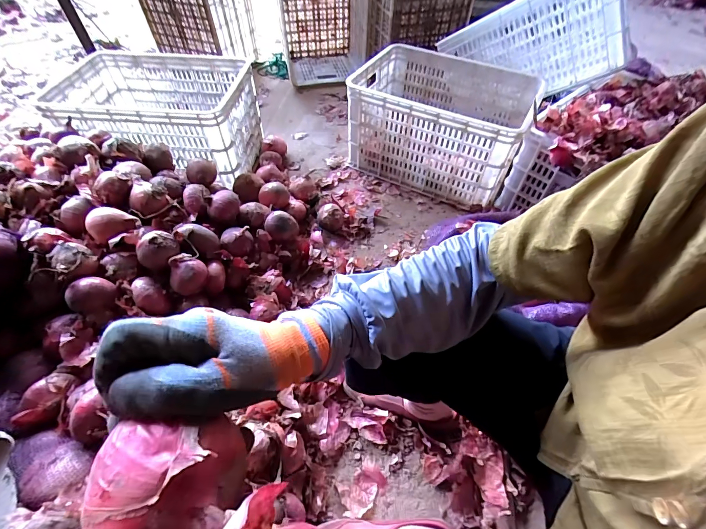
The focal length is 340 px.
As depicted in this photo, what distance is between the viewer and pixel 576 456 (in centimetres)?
33.8

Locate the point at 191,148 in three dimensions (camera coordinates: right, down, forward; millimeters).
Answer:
(-481, -347, 1011)

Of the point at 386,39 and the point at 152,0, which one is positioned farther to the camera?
the point at 152,0

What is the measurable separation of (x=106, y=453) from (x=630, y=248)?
12.89 inches

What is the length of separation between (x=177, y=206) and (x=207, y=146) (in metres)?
0.260

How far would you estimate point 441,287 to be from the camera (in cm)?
30.9

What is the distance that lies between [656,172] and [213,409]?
0.302m

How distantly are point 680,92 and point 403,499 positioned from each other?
1.188 metres

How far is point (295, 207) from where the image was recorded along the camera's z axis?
1.017 metres

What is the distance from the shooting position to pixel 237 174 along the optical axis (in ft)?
3.629

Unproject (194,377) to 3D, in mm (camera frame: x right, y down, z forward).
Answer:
(-90, 64, 193)

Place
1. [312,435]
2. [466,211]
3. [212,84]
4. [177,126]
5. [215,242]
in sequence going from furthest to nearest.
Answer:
1. [212,84]
2. [466,211]
3. [177,126]
4. [215,242]
5. [312,435]

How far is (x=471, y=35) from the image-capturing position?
1069mm

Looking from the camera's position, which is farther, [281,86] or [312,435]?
[281,86]

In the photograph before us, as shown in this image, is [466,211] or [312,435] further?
[466,211]

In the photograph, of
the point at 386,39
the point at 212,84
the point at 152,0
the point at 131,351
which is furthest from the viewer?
the point at 152,0

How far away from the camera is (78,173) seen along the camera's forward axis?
2.622 ft

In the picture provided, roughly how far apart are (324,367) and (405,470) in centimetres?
51.3

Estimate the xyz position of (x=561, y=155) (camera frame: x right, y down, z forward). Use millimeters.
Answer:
(501, -262, 817)

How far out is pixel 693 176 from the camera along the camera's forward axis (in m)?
0.187

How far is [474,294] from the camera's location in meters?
0.312

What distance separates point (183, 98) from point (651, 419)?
151.4 cm

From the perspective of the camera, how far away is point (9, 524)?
399 mm
